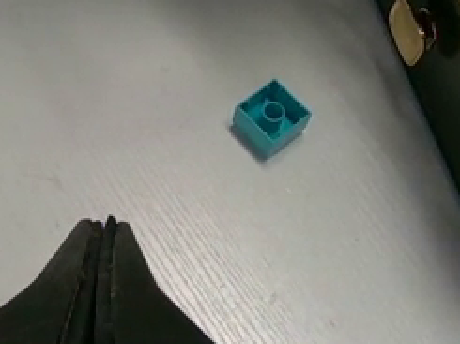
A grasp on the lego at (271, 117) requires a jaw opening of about 3.8 cm.
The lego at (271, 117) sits 44.0 cm from the camera.
